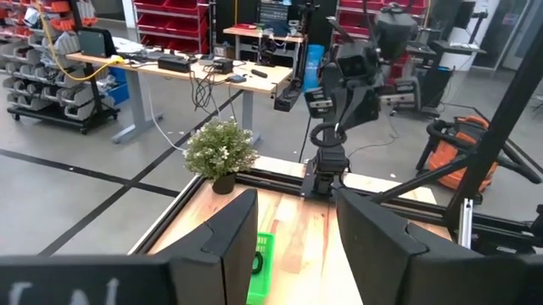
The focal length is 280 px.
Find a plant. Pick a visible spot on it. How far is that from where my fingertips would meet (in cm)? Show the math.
Where the fingertips would meet: pixel (299, 202), depth ~ 11.0 cm
Plant: pixel (221, 155), depth ~ 70.2 cm
Ahead = object depth - fingertip depth = 70.2 - 11.0 = 59.2 cm
Right of the fingertips ~ -14.3 cm
Down from the fingertips ~ -1.8 cm
Total distance = sqrt(ahead**2 + right**2 + down**2) = sqrt(59.2**2 + (-14.3)**2 + (-1.8)**2) = 60.9 cm
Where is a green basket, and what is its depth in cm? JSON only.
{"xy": [260, 280], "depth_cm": 58.6}
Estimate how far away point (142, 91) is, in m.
2.818
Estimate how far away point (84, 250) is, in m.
1.592
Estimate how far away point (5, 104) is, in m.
3.109
